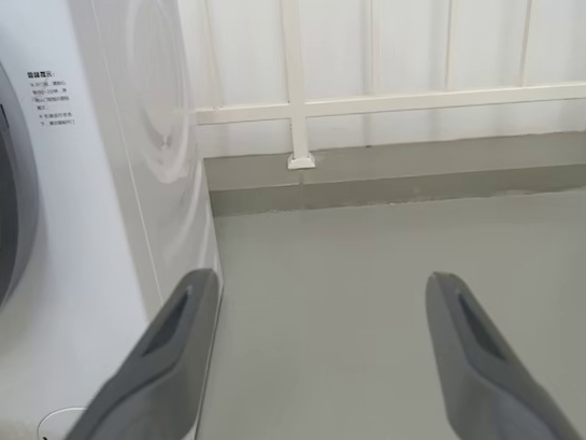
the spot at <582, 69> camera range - 4.3 ft
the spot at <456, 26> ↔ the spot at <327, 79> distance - 1.1 ft
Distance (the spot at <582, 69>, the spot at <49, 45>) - 4.3 ft
